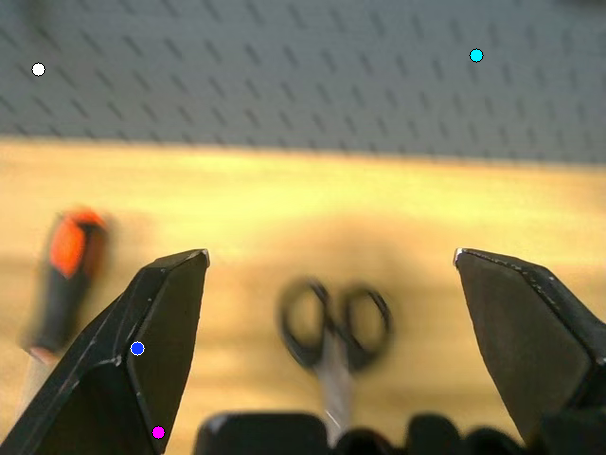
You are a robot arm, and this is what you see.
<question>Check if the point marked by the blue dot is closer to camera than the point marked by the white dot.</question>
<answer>yes</answer>
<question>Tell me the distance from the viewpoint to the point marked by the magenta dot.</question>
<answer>2.8 inches</answer>
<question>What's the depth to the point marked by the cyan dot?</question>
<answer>9.4 inches</answer>
